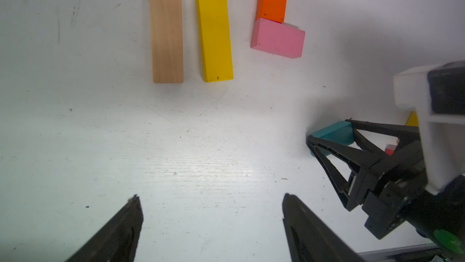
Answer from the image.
Prompt: Where does the yellow block seen at x=214, y=31 sit laterally compared with the fingertips?
Response: 0.2 centimeters left

Prompt: How far is the tan block seen at x=167, y=30 in front of your fingers, counting only the direction they point?
Response: 11.6 centimeters

Prompt: What planar move lines the claw up with the tan block seen at x=167, y=30, no forward motion?
Response: 4.7 centimeters left and 7.4 centimeters up

Prompt: Depth reading at the yellow block seen at x=214, y=31?
Response: 17.3 centimeters

Prompt: Where does the yellow block seen at x=214, y=31 lie vertically with respect to the gripper's line of approach, according to the wrist camera?
Response: 7.3 centimeters up

